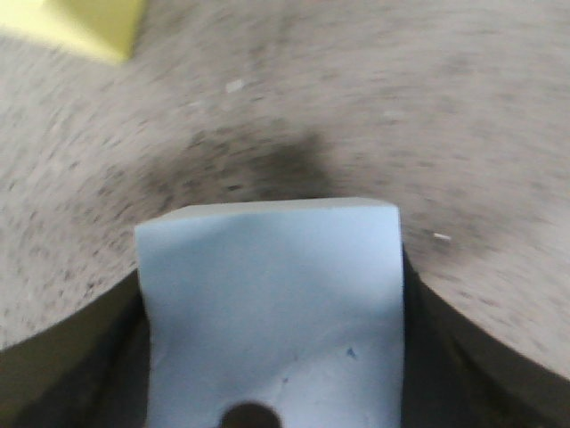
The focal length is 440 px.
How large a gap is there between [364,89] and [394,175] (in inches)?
1.42

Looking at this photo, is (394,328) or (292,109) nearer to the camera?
(394,328)

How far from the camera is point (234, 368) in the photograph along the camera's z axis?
94 millimetres

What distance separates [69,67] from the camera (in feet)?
0.560

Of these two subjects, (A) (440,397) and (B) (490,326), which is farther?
(B) (490,326)

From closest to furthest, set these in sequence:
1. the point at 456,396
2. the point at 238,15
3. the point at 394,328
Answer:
the point at 456,396 < the point at 394,328 < the point at 238,15

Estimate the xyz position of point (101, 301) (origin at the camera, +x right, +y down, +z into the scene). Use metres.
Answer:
(-0.037, 0.022, 0.089)

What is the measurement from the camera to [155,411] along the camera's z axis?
9.4cm

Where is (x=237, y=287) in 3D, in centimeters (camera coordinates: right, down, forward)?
(-1.0, 2.0, 9.4)

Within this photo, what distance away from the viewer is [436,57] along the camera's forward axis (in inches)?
6.83

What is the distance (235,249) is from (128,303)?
0.024m

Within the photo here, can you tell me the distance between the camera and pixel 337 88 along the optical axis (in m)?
0.174

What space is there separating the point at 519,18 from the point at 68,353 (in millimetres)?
188

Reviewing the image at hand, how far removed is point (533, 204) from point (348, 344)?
4.84 inches

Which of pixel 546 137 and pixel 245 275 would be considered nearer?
pixel 245 275

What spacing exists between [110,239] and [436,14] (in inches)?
6.15

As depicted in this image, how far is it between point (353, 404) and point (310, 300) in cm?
2.4

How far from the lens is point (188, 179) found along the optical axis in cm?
17.4

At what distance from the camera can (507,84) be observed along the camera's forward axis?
175 millimetres

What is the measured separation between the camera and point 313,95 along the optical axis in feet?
0.570

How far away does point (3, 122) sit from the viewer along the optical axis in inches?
6.76

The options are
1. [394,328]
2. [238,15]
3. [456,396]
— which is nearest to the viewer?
[456,396]

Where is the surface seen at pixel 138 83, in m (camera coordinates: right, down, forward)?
(-0.058, -0.043, 0.172)
